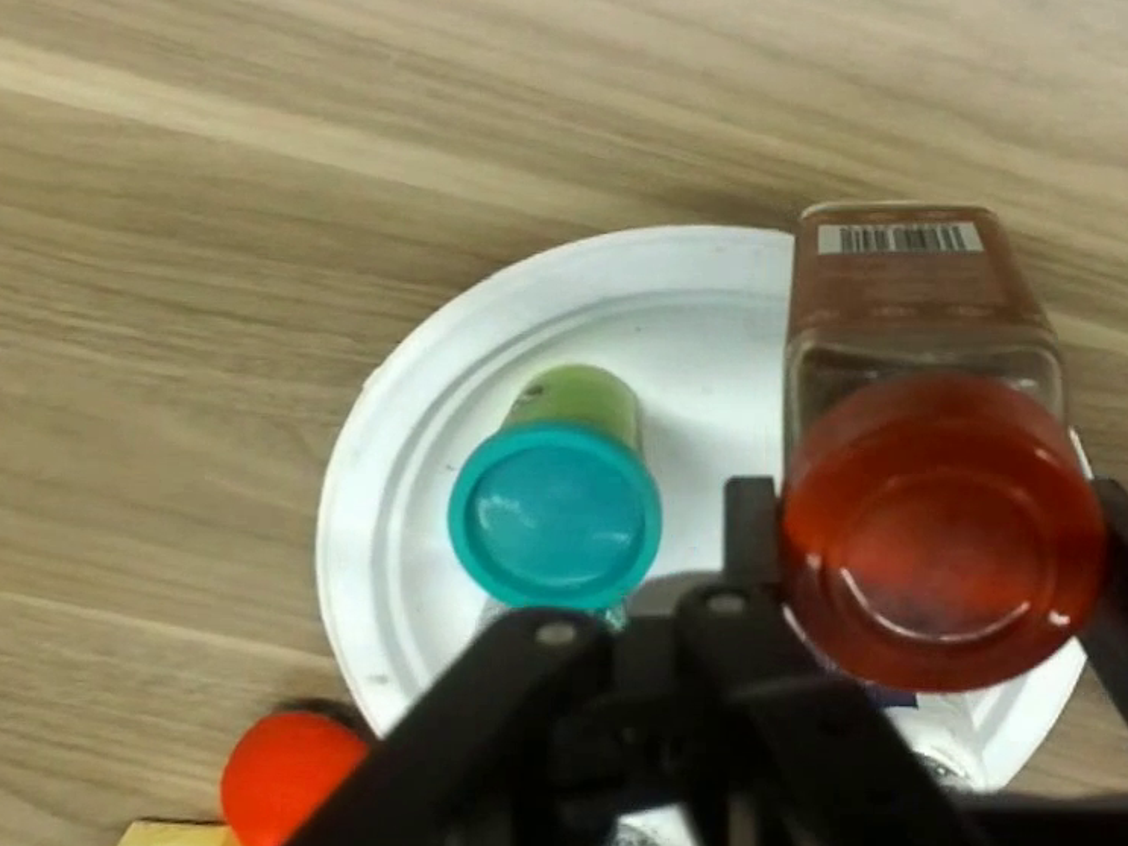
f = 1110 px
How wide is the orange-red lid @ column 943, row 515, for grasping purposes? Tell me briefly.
Close to 4 cm.
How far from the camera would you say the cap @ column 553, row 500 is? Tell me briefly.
It's roughly 27 cm from the lens.
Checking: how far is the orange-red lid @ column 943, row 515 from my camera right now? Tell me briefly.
Close to 15 cm.
